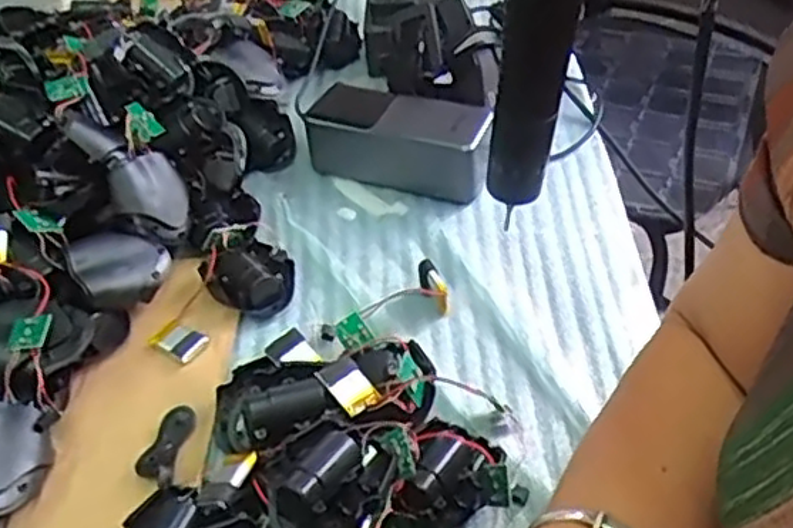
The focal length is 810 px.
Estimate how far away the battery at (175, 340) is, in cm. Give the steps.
Edges: (160, 331), (200, 352)
True size ~ 2.7 cm
Apparent size = sqrt((200 - 160)**2 + (352 - 331)**2) = 45 px
Distance from the camera = focal length * true size / apparent size = 810 * 2.7 / 45 = 48.6 cm
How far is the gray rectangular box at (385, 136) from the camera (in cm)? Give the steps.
Edges: (303, 120), (488, 154)
True size ~ 13.6 cm
Apparent size = sqrt((488 - 303)**2 + (154 - 120)**2) = 188 px
Distance from the camera = focal length * true size / apparent size = 810 * 13.6 / 188 = 58.6 cm
